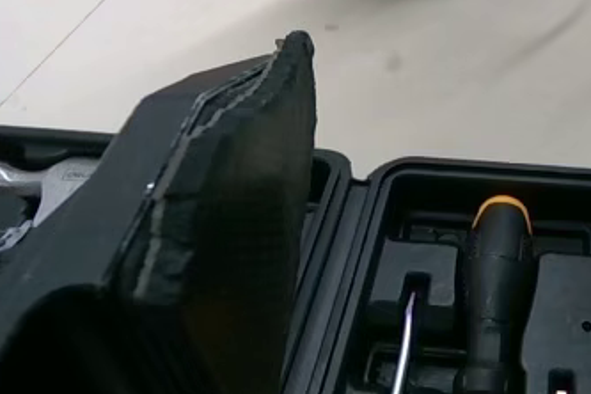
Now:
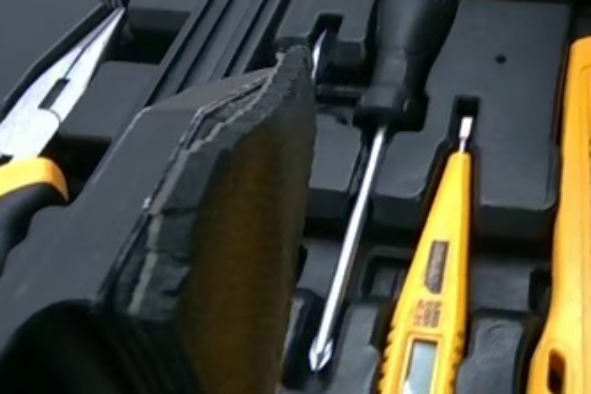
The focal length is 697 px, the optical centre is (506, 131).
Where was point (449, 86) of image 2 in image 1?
[543, 359]
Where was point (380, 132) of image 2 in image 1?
out of view
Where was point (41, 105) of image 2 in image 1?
out of view
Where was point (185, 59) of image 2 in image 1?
hidden
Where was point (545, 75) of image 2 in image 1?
out of view
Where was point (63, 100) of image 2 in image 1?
hidden
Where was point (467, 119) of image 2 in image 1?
out of view
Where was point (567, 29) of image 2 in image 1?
out of view
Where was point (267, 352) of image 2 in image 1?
on the gripper
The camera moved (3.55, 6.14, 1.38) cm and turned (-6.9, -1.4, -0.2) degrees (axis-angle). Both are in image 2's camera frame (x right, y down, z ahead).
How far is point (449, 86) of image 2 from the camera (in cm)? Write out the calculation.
In image 1: (543, 359)
Lens distortion: small
Without the rotation = (543, 359) rotated by (6.9, 1.4, 0.2) degrees = (558, 270)
Disparity in y = 270 - 86 = 184 px
Pixels from centre = 270 - 131 = 139 px
Depth = (focal length * move down - pixels from centre * move ahead) / disparity = (697 * 6.14 - 139 * 1.38) / 184 = (4279.58 - 191.82) / 184 = 4087.76 / 184 = 22.2 cm
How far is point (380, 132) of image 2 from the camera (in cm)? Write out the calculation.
In image 1: out of view, so can't triangulate
Depth by eye ≈ 20.8 cm
